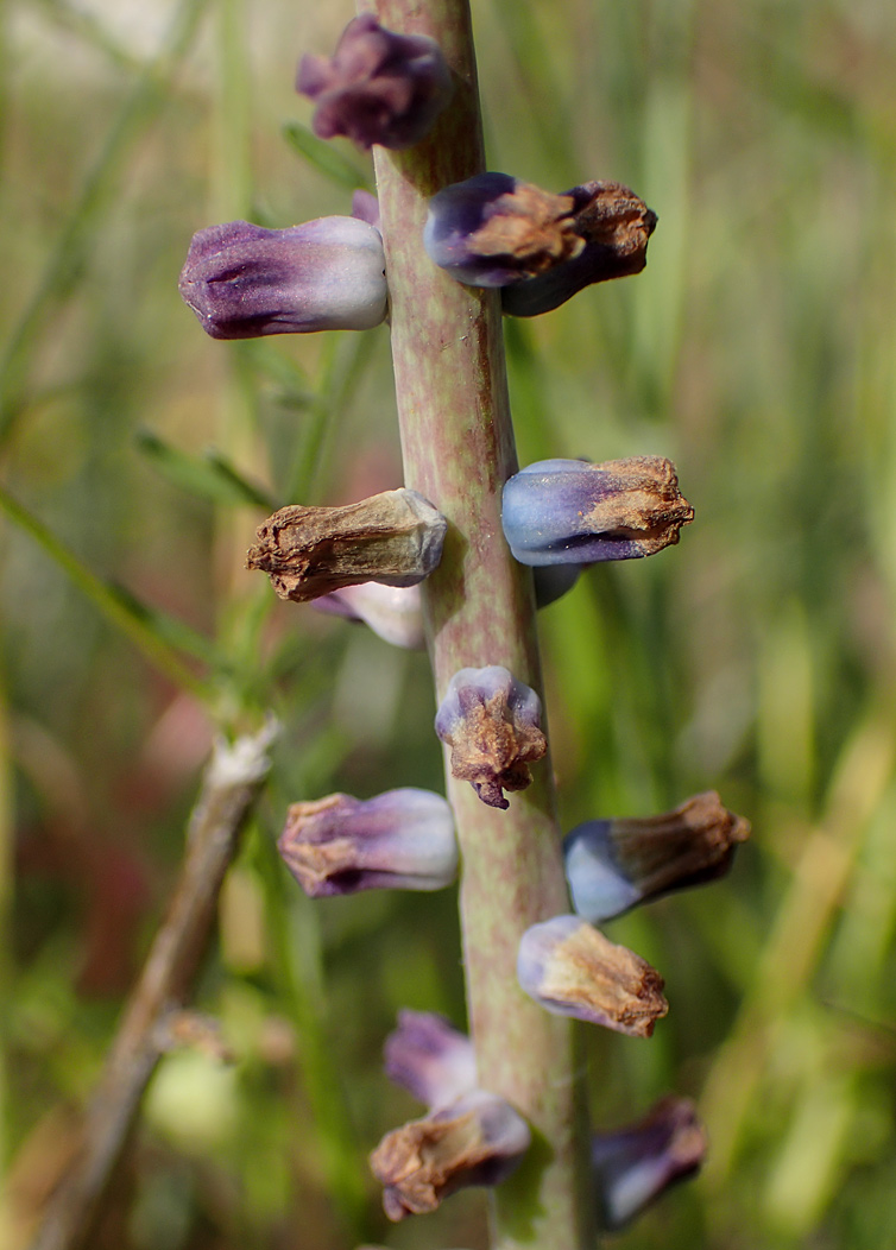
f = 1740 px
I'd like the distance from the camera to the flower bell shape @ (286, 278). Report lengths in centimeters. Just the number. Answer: 8.5
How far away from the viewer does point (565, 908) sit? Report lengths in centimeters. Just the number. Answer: 9.5
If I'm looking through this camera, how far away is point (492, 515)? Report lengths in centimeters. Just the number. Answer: 8.8
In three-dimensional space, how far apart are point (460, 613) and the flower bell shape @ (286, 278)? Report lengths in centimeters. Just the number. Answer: 1.9
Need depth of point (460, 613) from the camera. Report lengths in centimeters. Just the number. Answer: 8.9
